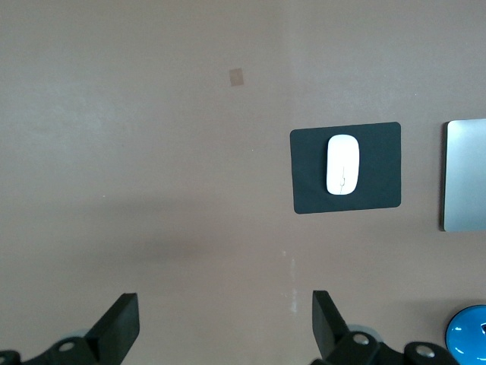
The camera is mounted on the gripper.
Q1. To pick up the white oval mouse, how wide is it across? In cm, please. A rough figure will do. Say it as you would aloud.
A1. six centimetres

Q2. Measure the white oval mouse for me, longest side. In cm, please. A rough figure will do. Say it as you would aloud.
A2. eleven centimetres

Q3. So how far is the shut silver laptop @ (465, 183) from the blue desk lamp @ (467, 331)? In cm, please. A rough figure will do. Say it as you would aloud.
A3. thirty centimetres

Q4. depth from camera for the blue desk lamp
In cm, please. A rough figure will do. Say it as you would aloud.
A4. fifty-eight centimetres

